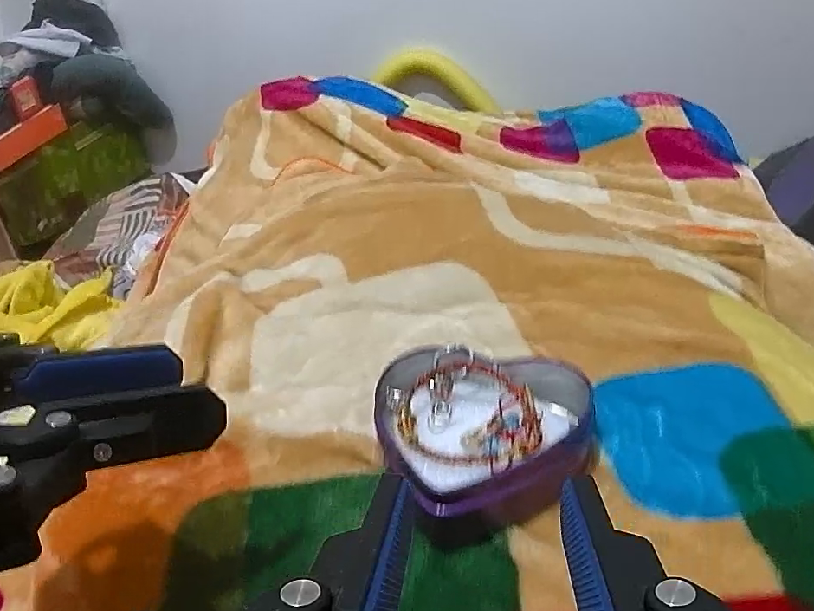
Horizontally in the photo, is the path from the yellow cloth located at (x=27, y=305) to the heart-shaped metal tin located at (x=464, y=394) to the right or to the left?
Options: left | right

right

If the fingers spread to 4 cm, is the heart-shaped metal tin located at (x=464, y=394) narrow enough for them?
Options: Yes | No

No

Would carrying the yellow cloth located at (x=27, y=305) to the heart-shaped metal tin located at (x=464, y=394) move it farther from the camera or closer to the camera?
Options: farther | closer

closer

